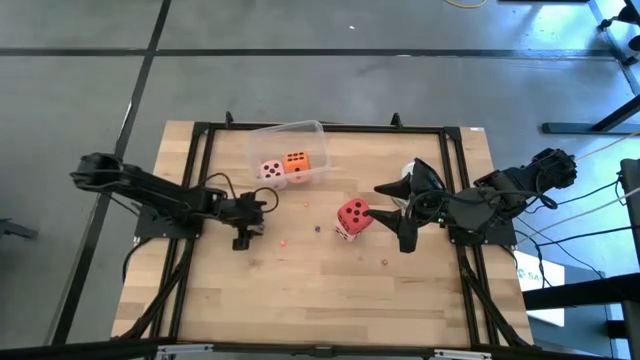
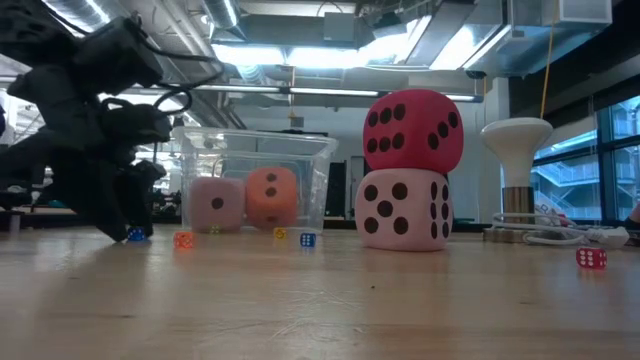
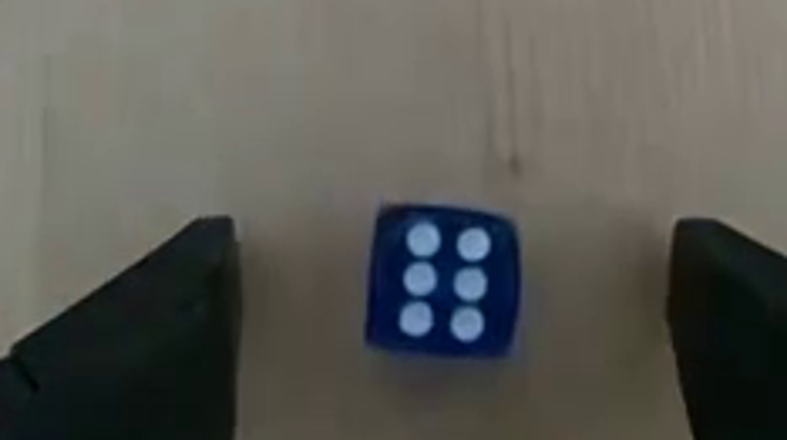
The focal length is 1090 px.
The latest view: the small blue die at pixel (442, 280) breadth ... 0.015 m.
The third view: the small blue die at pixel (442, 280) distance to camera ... 0.109 m.
